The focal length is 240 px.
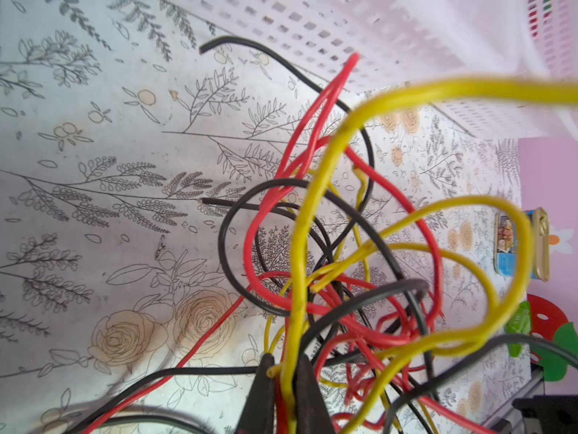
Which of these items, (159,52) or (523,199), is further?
(523,199)

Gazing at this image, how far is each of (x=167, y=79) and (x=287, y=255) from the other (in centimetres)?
12.9

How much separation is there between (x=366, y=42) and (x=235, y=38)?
86 mm

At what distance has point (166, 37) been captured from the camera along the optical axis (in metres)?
0.147

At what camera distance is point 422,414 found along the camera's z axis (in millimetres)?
257

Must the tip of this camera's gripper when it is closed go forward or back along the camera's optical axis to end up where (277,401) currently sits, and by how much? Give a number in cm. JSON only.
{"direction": "back", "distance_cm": 2.3}

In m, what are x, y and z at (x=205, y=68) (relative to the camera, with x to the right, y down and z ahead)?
(-0.054, -0.088, 0.158)

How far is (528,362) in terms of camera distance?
0.446 meters

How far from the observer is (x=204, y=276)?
0.146 metres

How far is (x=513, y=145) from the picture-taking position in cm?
48.0

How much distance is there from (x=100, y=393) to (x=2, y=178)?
10.3cm

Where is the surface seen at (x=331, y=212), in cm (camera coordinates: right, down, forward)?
(3.5, -0.3, 20.7)

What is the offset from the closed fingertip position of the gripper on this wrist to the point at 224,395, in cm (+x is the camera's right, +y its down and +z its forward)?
(-3.8, 4.9, 5.5)

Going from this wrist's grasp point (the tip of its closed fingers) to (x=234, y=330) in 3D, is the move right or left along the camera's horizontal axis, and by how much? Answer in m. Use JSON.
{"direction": "left", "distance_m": 0.033}

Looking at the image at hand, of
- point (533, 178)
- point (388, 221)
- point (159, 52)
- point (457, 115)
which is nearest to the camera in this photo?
point (159, 52)

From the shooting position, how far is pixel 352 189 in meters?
0.223

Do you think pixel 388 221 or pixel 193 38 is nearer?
pixel 193 38

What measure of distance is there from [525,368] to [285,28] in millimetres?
630

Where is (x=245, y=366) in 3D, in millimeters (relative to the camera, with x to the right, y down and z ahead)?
(-29, 92, 156)

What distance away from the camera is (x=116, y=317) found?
121 mm

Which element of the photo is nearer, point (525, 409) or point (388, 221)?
point (525, 409)

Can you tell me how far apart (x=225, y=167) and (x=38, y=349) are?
0.405ft

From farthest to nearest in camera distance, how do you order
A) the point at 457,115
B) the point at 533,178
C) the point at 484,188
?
the point at 533,178, the point at 484,188, the point at 457,115

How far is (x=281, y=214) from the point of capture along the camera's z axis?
18.0cm

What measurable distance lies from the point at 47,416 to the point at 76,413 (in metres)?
0.011

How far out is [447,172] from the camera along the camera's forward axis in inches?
12.78

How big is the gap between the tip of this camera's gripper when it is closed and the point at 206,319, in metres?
0.072
